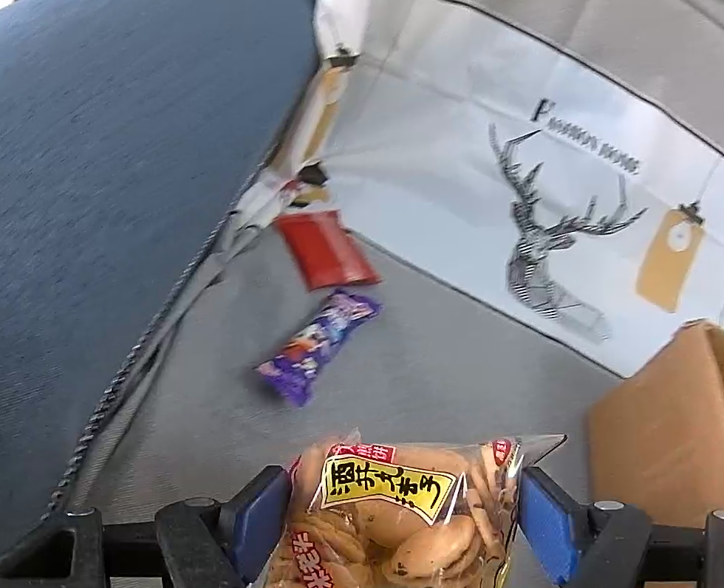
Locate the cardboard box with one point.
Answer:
(718, 436)

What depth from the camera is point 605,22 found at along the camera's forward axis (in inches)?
18.69

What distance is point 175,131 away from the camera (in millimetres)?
249

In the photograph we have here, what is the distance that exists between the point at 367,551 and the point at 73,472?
0.17 m

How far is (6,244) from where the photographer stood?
0.502 ft

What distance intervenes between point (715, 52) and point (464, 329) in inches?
16.54

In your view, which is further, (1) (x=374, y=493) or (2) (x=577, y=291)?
(2) (x=577, y=291)

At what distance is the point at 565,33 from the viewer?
1.592 ft

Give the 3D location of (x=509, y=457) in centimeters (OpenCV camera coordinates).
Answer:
(3.7, 4.1, 13.1)

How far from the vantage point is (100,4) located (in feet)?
0.82

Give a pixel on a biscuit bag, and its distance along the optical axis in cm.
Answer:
(391, 532), 12.3 cm

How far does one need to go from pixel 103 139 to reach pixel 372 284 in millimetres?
256

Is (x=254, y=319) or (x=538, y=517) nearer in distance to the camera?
(x=538, y=517)

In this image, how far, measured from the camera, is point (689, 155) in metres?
0.51

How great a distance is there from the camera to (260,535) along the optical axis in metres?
0.10

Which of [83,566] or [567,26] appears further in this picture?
[567,26]

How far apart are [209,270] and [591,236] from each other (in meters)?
0.39

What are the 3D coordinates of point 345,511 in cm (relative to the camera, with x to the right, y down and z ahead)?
(-0.5, 5.2, 12.5)

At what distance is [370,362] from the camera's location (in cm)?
37.0
